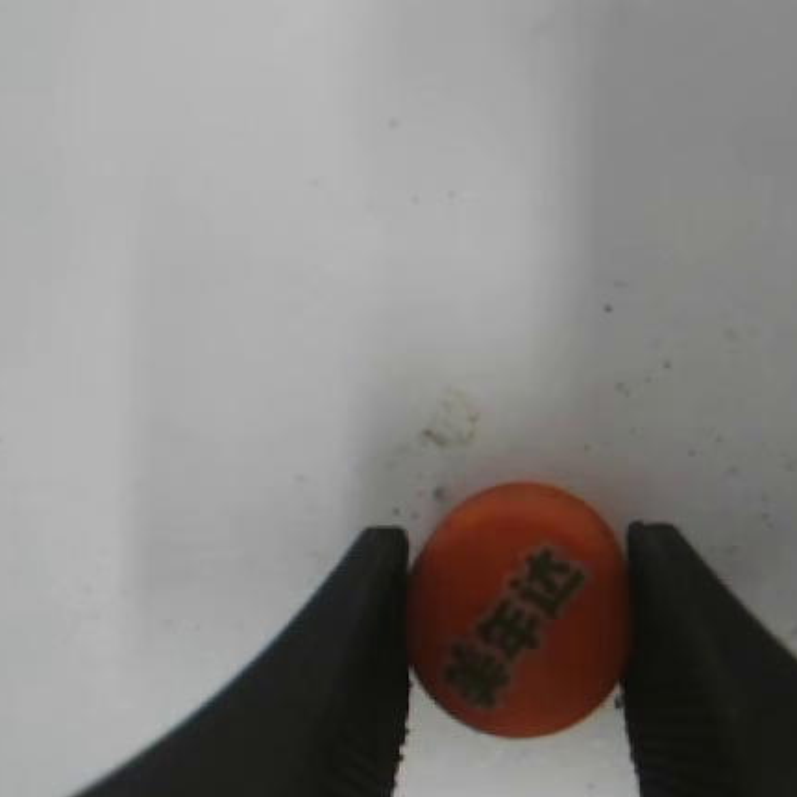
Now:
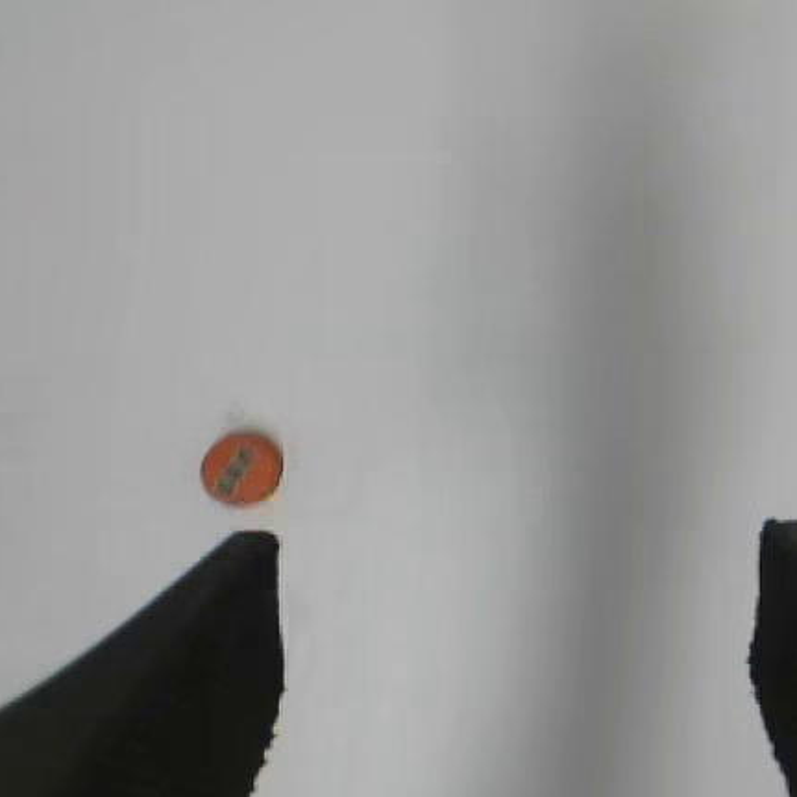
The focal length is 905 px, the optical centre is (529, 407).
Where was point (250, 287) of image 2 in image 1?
[441, 31]
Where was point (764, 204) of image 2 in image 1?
out of view
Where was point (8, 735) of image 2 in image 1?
on the gripper
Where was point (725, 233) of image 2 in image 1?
out of view
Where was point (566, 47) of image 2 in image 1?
out of view
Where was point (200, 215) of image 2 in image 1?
out of view
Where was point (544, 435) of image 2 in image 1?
out of view
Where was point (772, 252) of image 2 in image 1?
out of view
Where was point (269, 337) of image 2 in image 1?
[505, 192]
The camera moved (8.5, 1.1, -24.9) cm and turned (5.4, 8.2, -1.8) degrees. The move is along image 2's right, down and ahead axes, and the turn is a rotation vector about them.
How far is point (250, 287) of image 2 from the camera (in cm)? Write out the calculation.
In image 1: (441, 31)
Lens distortion: small
With the camera's turn undone = (441, 31) rotated by (-5.4, -8.2, 1.8) degrees = (323, 116)
Shift in y = 116 - 287 = -171 px
Pixels from centre = 116 - 407 = -291 px
Depth = (focal length * move down - pixels from centre * move ahead) / shift = (905 * 1.1 - (-291) * (-24.9)) / (-171) = (995.5 - 7245.9) / (-171) = -6250.4 / (-171) = 36.6 cm
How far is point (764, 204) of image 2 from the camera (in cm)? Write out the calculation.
In image 1: out of view, so can't triangulate
Estimated depth: about 36.6 cm
